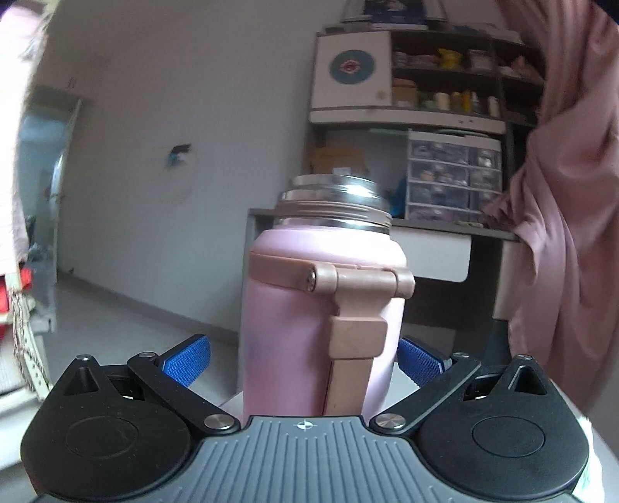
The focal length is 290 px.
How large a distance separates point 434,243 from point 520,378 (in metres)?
0.709

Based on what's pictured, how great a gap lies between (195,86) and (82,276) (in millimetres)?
2094

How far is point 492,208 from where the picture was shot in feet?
2.878

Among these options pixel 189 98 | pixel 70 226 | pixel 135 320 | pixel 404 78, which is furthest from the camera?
pixel 70 226

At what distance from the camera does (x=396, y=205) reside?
1.112m

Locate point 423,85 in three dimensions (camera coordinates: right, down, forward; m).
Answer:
(0.522, -0.831, 1.067)

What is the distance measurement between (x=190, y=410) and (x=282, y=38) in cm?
199.3

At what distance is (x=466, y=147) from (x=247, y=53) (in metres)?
1.484

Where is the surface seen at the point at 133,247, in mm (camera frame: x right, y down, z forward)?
(-1338, -149, 1918)

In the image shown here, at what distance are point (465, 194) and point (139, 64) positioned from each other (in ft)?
9.209

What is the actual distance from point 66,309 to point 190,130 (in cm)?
188.1

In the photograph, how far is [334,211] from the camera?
0.324 ft

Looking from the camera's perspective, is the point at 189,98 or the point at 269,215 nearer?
the point at 269,215

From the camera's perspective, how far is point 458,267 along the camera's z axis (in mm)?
713

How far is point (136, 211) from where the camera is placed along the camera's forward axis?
1878mm

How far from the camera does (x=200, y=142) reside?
1.640m

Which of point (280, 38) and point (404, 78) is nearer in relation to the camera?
point (404, 78)

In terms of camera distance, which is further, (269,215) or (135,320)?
(135,320)

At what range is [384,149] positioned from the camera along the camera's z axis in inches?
48.56

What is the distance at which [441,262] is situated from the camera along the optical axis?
2.386 feet

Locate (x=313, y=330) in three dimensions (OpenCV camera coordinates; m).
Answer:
(0.001, 0.020, 0.092)

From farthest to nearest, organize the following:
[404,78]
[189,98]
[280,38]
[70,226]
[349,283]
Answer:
[70,226], [189,98], [280,38], [404,78], [349,283]

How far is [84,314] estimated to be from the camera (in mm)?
1845
